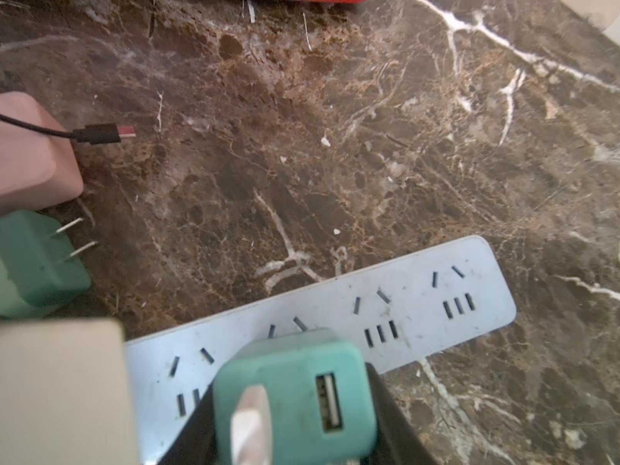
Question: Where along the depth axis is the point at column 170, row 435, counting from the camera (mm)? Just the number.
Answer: 106

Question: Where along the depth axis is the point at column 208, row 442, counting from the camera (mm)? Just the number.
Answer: 61

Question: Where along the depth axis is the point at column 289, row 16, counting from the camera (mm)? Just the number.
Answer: 183

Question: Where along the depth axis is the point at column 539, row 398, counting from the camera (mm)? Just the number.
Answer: 182

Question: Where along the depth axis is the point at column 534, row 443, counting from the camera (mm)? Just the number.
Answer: 176

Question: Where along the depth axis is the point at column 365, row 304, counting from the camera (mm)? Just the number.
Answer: 130

